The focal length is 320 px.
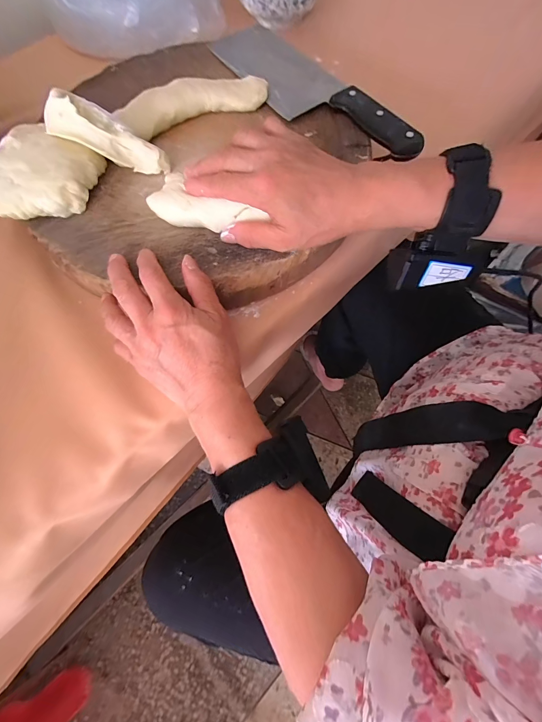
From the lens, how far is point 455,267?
10.78 inches

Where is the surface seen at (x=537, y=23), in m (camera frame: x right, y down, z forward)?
(0.443, -0.562, 0.537)

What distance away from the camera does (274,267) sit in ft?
0.90

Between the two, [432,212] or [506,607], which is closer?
[506,607]

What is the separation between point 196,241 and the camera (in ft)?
0.93

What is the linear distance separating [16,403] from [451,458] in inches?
13.73

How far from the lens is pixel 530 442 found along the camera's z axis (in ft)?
0.59

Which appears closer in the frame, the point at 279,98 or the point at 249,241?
the point at 249,241

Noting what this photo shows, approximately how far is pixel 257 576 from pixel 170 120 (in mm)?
417

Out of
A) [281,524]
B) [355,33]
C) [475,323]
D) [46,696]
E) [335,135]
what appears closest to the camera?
[281,524]

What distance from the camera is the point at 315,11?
48.2 cm

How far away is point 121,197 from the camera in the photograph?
0.31 metres

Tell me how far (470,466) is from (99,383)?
298 mm

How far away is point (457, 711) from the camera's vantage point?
11.4 centimetres

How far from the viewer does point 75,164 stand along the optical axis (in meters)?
0.29

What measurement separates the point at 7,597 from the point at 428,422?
368 millimetres

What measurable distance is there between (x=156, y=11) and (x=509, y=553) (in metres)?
0.65

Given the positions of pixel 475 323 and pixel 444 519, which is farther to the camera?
pixel 475 323

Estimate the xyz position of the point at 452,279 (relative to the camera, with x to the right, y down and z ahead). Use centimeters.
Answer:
(16.0, -7.2, 28.1)

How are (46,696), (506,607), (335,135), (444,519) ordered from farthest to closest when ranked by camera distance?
(46,696) > (335,135) > (444,519) > (506,607)

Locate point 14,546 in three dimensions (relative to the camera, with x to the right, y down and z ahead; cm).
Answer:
(-19.2, 13.9, 23.5)

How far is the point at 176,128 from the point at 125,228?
0.14 meters

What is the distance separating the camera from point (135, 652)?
0.78 meters
